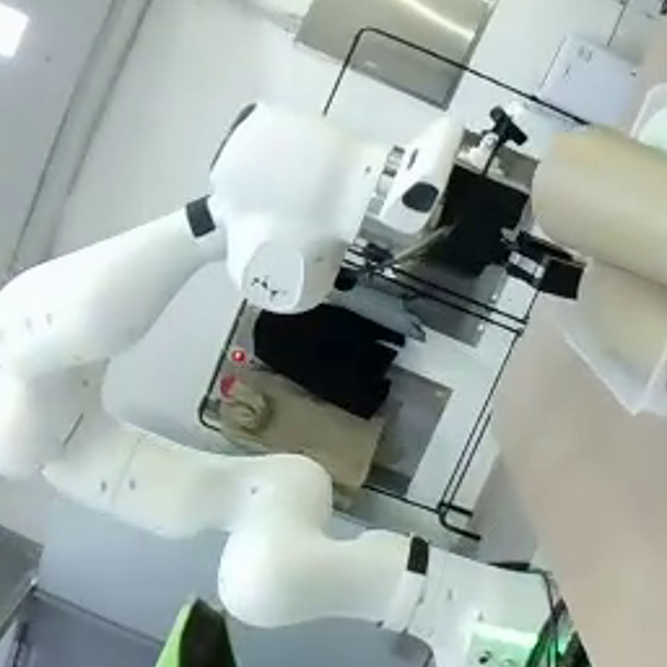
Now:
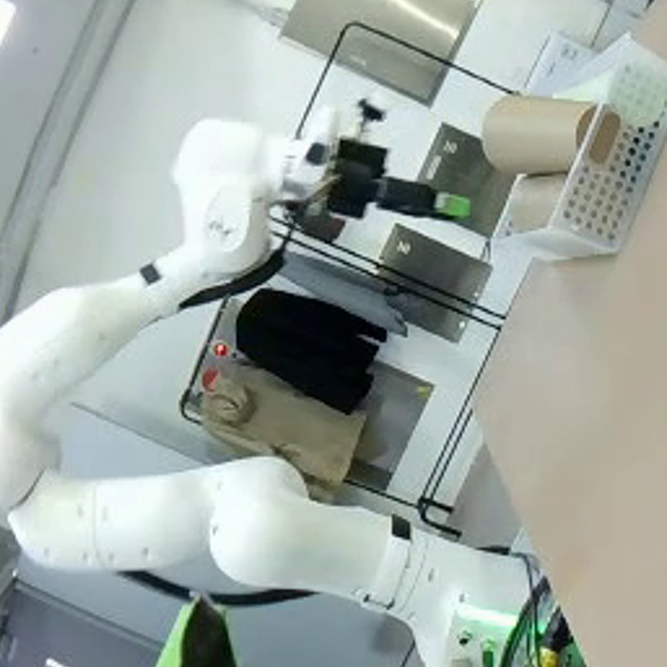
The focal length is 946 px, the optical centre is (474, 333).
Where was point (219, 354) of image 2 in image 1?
[237, 360]
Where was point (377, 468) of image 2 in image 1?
[396, 473]
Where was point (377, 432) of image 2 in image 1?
[396, 437]
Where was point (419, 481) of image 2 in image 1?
[438, 485]
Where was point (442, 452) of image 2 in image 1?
[461, 457]
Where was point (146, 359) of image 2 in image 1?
[165, 363]
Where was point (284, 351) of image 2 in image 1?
[302, 357]
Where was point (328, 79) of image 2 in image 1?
[343, 84]
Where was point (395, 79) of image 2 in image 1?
[410, 83]
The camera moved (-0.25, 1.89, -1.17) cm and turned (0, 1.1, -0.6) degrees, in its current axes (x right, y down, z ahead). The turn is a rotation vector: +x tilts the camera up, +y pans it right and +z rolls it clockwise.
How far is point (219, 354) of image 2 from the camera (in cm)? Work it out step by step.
In image 1: (237, 360)
Lens distortion: small
With the camera's turn undone = (237, 360) rotated by (0, -1.1, 0.6) degrees = (217, 358)
Parallax in y = 358 - 354 = 4 px, too small to triangulate
Estimated depth ≈ 420.4 cm
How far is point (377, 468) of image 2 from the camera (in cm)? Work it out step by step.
In image 1: (396, 473)
Lens distortion: small
With the camera's turn undone = (396, 473) rotated by (0, -1.1, 0.6) degrees = (376, 472)
Parallax in y = 472 - 468 = 4 px, too small to triangulate
Estimated depth ≈ 432.2 cm
